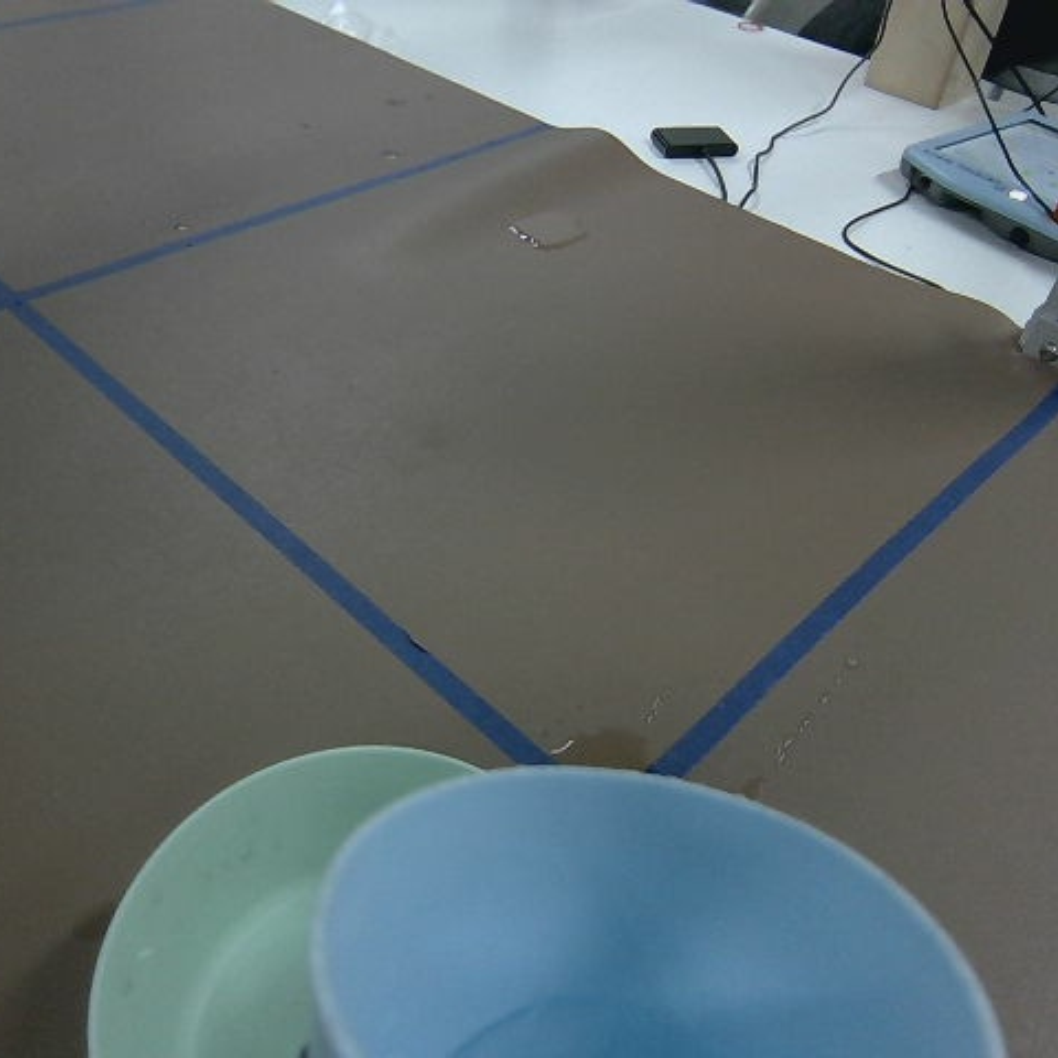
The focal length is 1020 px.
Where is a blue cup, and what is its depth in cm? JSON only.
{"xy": [525, 913], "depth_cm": 18.0}
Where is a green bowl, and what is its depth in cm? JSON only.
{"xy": [201, 964], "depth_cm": 26.6}
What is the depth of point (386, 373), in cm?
49.3
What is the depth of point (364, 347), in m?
0.508
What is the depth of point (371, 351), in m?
0.505
